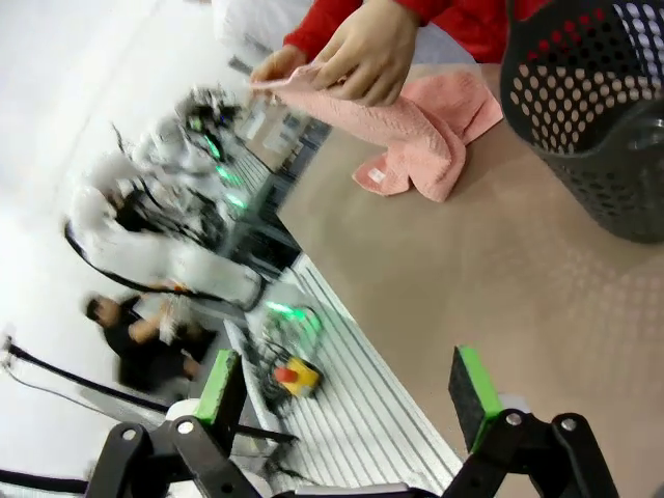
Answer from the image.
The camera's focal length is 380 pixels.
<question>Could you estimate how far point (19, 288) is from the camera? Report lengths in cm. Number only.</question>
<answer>257</answer>
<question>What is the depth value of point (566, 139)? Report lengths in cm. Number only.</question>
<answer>40</answer>
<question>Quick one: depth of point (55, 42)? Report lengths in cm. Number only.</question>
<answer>244</answer>
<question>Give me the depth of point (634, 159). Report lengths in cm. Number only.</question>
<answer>20</answer>
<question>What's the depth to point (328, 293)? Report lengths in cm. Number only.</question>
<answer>105</answer>
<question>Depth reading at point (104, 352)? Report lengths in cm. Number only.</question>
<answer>288</answer>
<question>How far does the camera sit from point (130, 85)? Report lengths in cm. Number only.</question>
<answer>293</answer>
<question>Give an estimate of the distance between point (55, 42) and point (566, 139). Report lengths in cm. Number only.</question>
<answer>407</answer>
